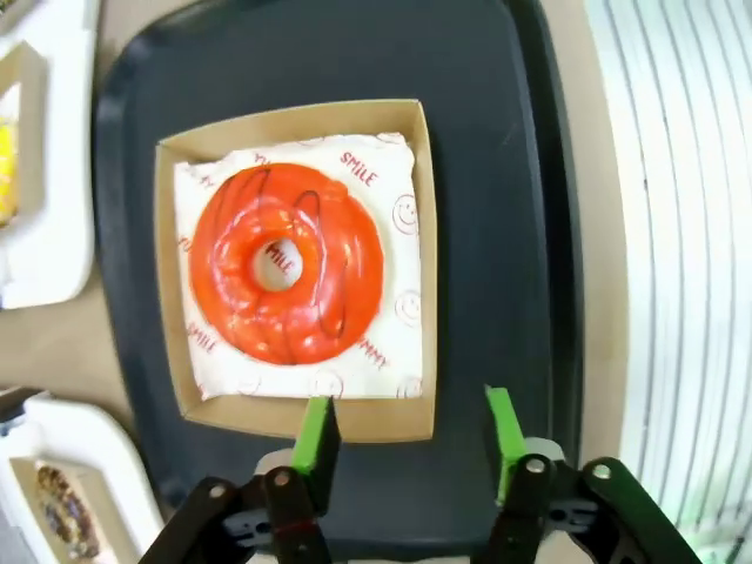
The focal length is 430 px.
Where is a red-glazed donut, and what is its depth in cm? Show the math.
Location: (303, 323)
Endpoints: (286, 163), (286, 363)
Apparent size = 363 − 163 = 200 px
Physical size ≈ 8.9 cm
Distance from the camera = focal length × physical size ÷ apparent size = 430 × 8.9 ÷ 200 = 19.1 cm
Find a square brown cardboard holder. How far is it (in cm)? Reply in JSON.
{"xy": [367, 420], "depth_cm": 20.3}
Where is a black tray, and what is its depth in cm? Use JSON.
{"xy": [220, 59], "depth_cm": 21.1}
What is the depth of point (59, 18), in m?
0.231
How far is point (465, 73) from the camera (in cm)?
18.8
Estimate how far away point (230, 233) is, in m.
0.179
